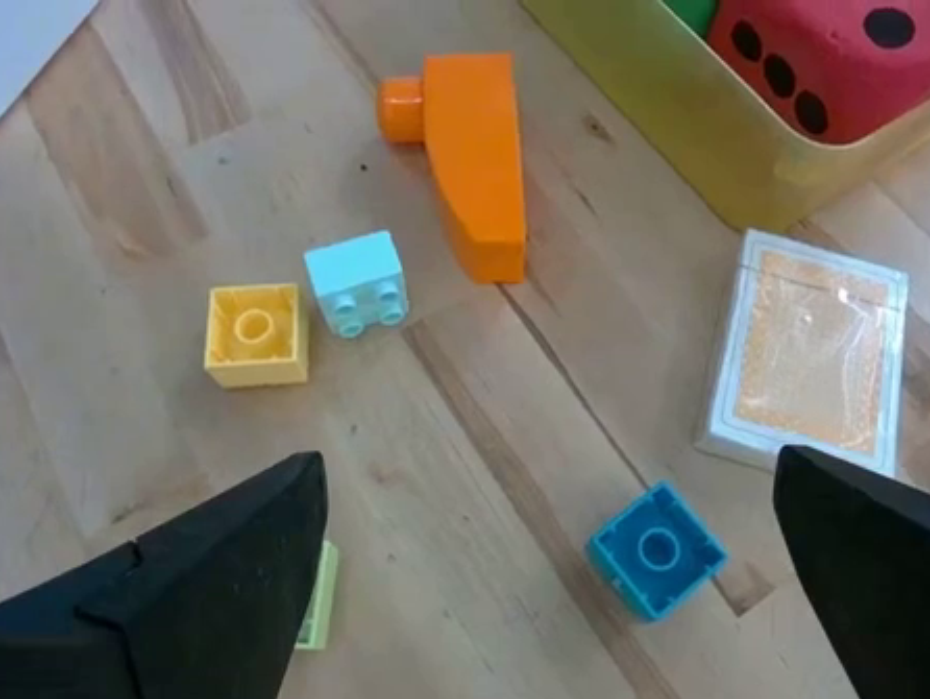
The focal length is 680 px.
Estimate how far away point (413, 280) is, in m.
0.276
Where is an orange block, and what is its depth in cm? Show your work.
Position in the image: (463, 155)
Opposite edges: (442, 55), (463, 269)
Apparent size = √((463 - 442)² + (269 - 55)²) = 215 px
True size ≈ 9.1 cm
Depth = focal length · true size / apparent size = 680 · 9.1 / 215 = 28.8 cm
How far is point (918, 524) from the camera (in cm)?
7.9
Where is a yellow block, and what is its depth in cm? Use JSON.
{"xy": [253, 332], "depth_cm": 24.6}
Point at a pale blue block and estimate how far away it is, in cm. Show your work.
Position in the image: (357, 282)
Opposite edges: (315, 297), (401, 274)
Apparent size = √((401 - 315)² + (297 - 274)²) = 89 px
True size ≈ 3.1 cm
Depth = focal length · true size / apparent size = 680 · 3.1 / 89 = 23.7 cm
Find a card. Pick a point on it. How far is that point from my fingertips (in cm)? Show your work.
Where the fingertips would meet: pixel (568, 486), depth ≈ 10.9 cm
Card: pixel (810, 343), depth ≈ 25.0 cm
Ahead = object depth - fingertip depth = 25.0 - 10.9 = 14.1 cm
Right of the fingertips ≈ 10.3 cm
Down from the fingertips ≈ -2.9 cm
Distance = √(ahead² + right² + down²) = √(14.1² + 10.3² + (-2.9)²) = 17.7 cm
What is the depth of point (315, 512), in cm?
9.9
